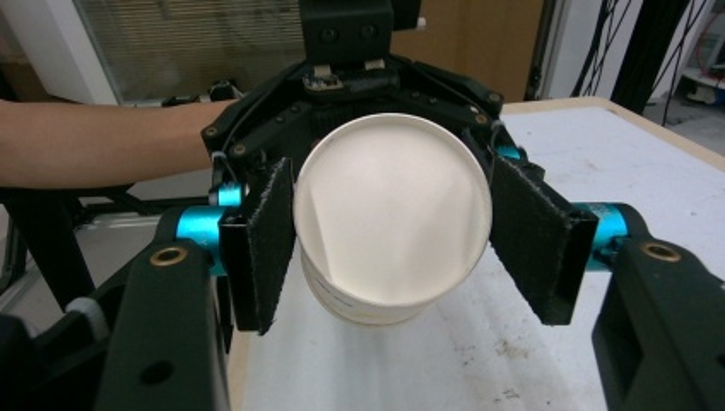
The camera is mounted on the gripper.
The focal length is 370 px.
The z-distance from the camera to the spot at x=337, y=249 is 9.7 centimeters.
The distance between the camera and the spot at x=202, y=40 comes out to 208.5 centimeters.
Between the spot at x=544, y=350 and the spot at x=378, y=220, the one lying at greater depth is the spot at x=544, y=350.
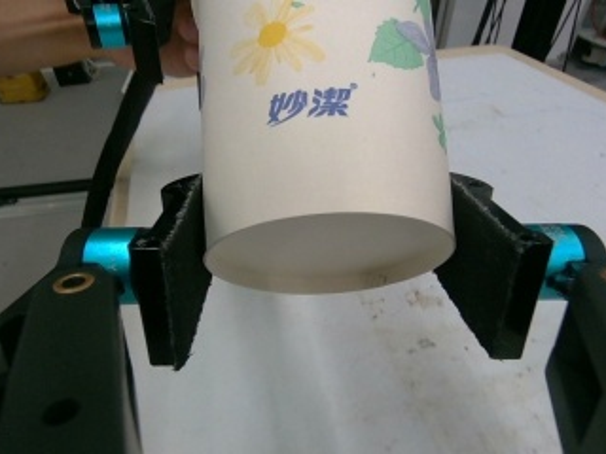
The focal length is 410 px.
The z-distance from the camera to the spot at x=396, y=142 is 7.2 centimeters.
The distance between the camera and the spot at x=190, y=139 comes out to 40.1 centimeters.
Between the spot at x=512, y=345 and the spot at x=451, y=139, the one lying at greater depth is the spot at x=451, y=139.
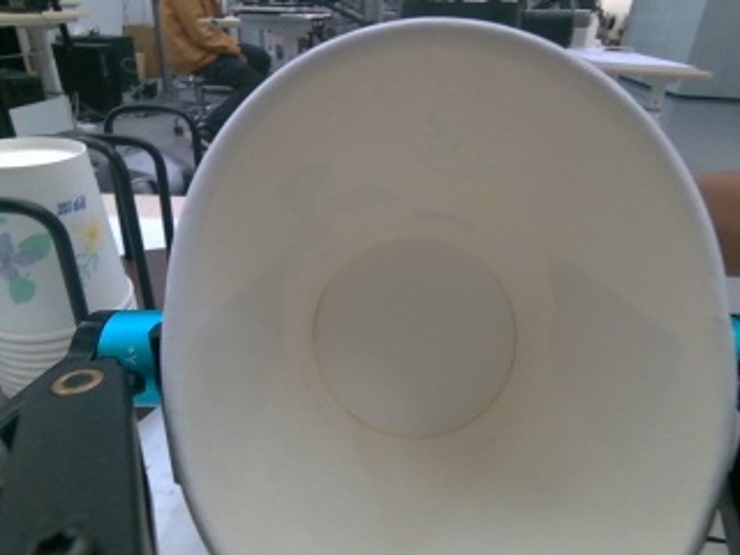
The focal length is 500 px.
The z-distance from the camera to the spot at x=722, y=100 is 445.1 centimeters.
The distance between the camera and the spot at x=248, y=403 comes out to 8.6 centimeters.
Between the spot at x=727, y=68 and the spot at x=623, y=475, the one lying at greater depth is the spot at x=727, y=68.
